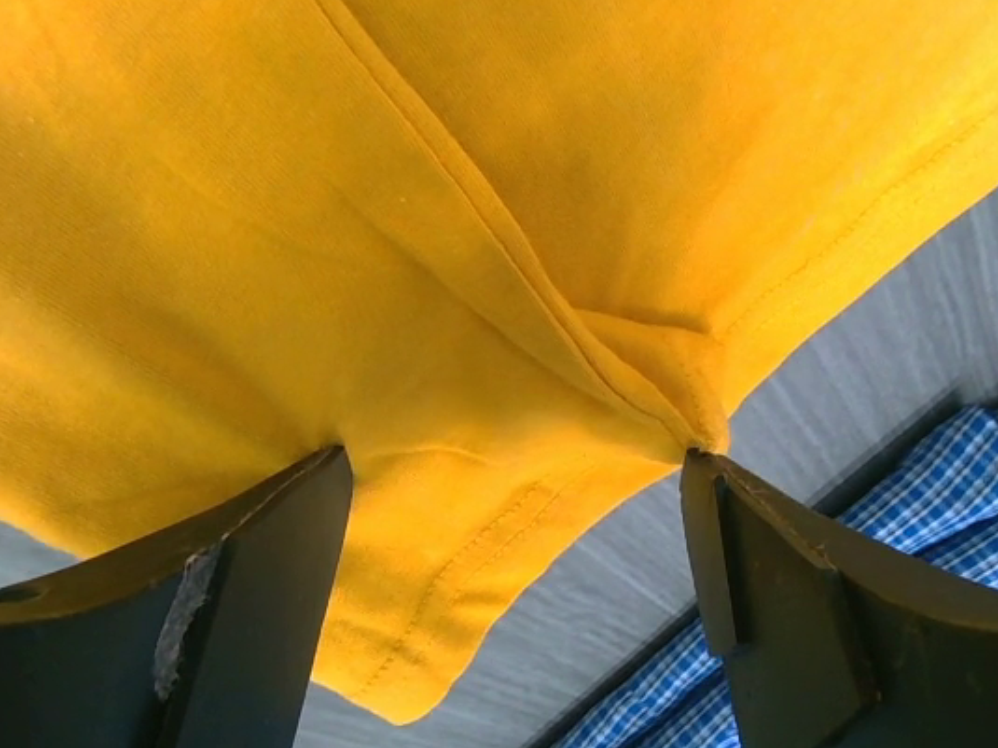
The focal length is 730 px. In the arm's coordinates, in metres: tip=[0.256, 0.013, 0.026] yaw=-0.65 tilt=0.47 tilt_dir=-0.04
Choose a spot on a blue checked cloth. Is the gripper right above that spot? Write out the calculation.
Blue checked cloth: pixel (980, 500)
Going straight down, the gripper lands at: (505, 456)
Gap right in the picture ~ 0.144 m
Gap up in the picture ~ -0.052 m
Picture right, in the arm's axes = (cos(yaw), sin(yaw)) = (cos(-0.65), sin(-0.65)) = (0.796, -0.605)
Picture up, in the arm's axes = (-sin(yaw), cos(yaw)) = (0.605, 0.796)
Move = gap right * picture right + gap up * picture up = 0.144 * (0.796, -0.605) + (-0.052) * (0.605, 0.796) = (0.083, -0.129) m
Goal = tip + move = (0.256, 0.013) + (0.083, -0.129) = (0.339, -0.116) m
Distance to move = sqrt(0.083**2 + (-0.129)**2) = 0.153 m
Lined up (within 0.02 m)? 0.153 >= 0.02, so no
